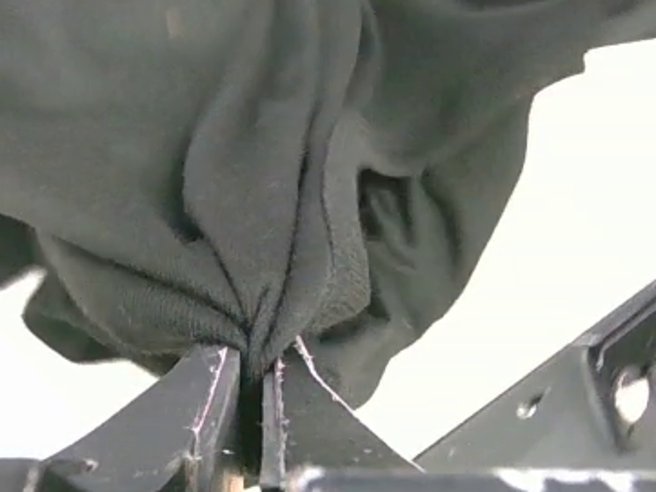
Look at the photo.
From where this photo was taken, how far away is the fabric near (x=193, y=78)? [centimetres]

I'd estimate 20.2 cm.

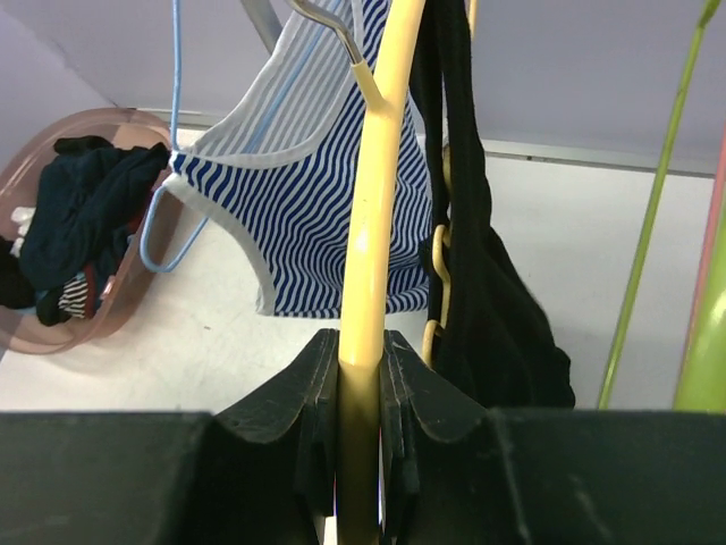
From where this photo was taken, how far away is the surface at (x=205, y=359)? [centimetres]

I'd estimate 67.8 cm.

